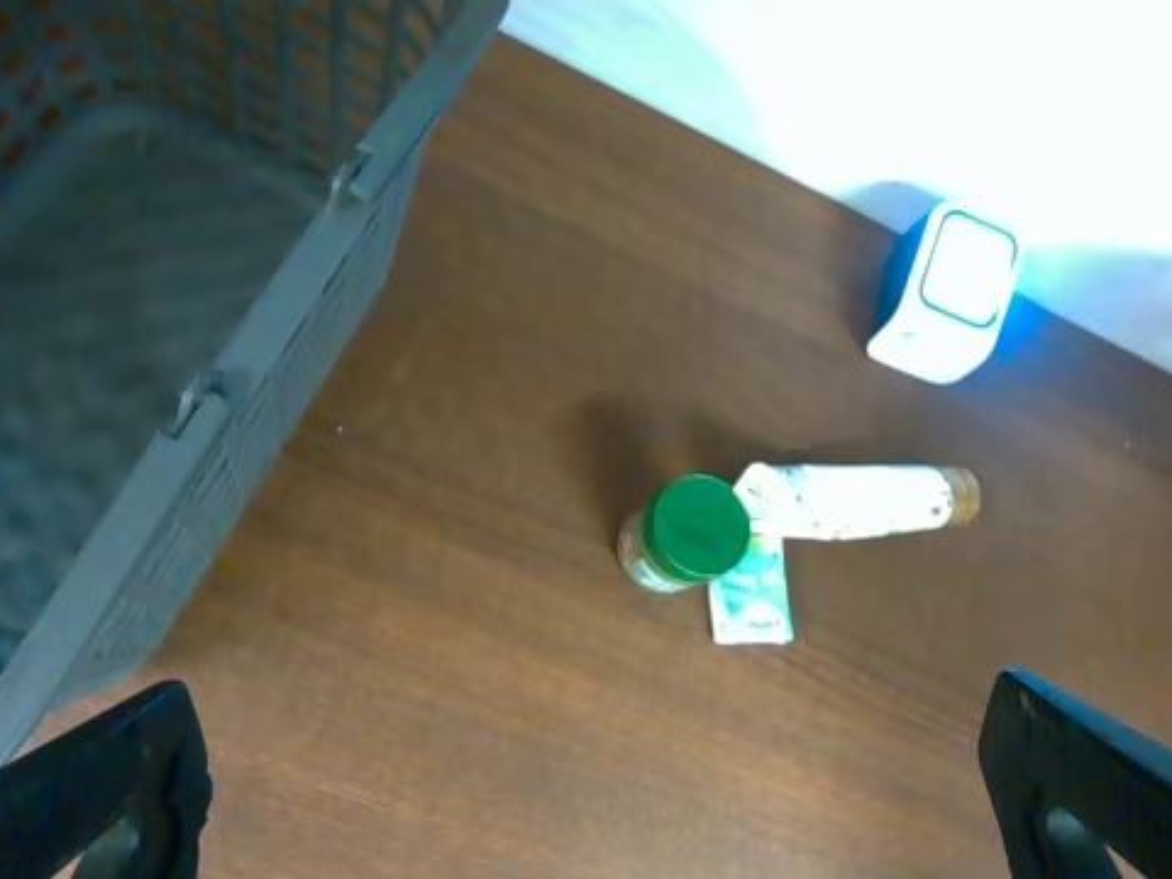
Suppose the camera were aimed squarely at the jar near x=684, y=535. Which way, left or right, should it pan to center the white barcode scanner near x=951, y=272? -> right
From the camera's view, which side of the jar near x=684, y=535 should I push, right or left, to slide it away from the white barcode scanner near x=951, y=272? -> right
